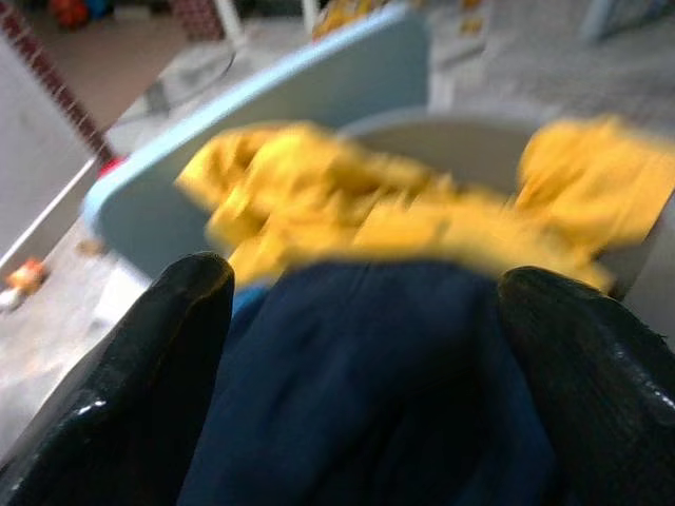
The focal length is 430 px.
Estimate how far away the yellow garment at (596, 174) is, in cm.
31.7
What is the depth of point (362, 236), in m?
0.23
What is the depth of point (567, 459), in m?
0.07
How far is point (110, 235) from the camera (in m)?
0.31
